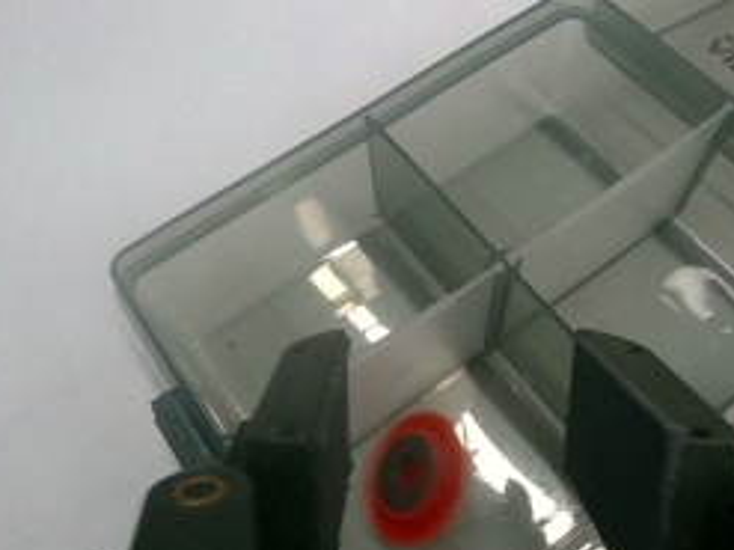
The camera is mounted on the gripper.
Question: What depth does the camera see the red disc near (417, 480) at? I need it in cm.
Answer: Roughly 14.5 centimeters

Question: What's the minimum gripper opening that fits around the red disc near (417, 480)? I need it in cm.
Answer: Roughly 2.1 centimeters

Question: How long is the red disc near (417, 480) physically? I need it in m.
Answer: Roughly 0.030 meters

